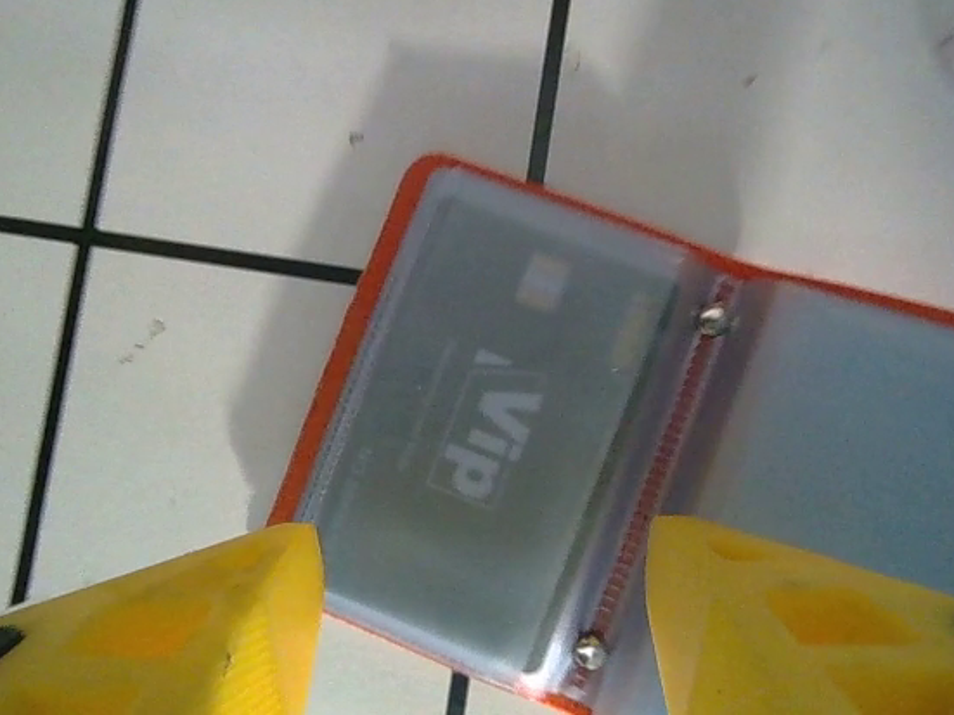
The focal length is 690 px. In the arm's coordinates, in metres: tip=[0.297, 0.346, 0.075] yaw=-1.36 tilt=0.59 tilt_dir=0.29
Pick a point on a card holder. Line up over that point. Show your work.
Card holder: pixel (814, 405)
Going straight down, the gripper lands at: (493, 504)
Gap right in the picture ≈ 0.063 m
Gap up in the picture ≈ 0.019 m
Picture right, in the arm's axes = (cos(yaw), sin(yaw)) = (cos(-1.36), sin(-1.36)) = (0.209, -0.978)
Picture up, in the arm's axes = (-sin(yaw), cos(yaw)) = (0.978, 0.209)
Move = gap right × picture right + gap up × picture up = 0.063 × (0.209, -0.978) + 0.019 × (0.978, 0.209) = (0.032, -0.058) m
New position = tip + move = (0.297, 0.346) + (0.032, -0.058) = (0.329, 0.288) m
Length of the move = √(0.032² + (-0.058)²) = 0.066 m
Lined up before the move (within 0.02 m)? 0.066 ≥ 0.02, so no
